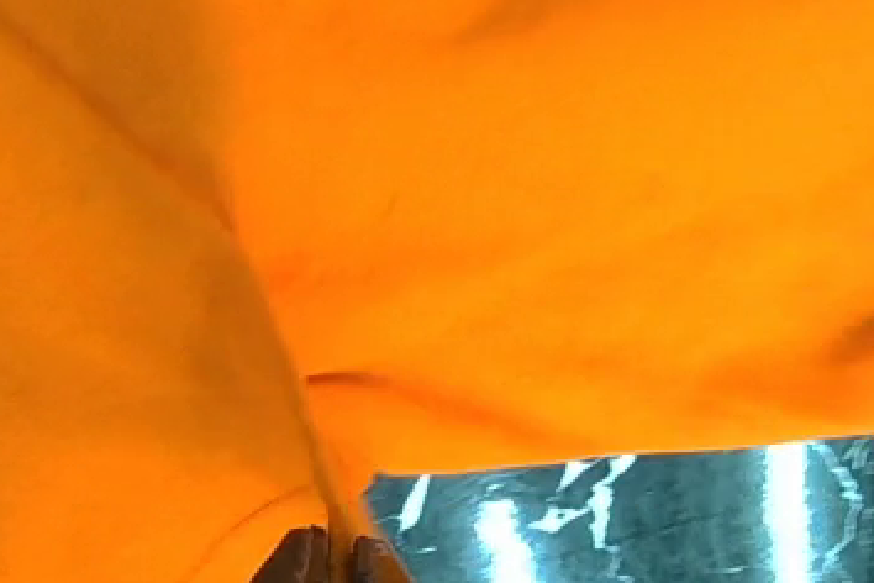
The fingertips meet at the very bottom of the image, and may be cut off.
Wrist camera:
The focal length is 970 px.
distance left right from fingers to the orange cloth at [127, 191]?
Left: 0.033 m.

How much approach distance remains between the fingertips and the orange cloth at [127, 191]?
0.044 m.

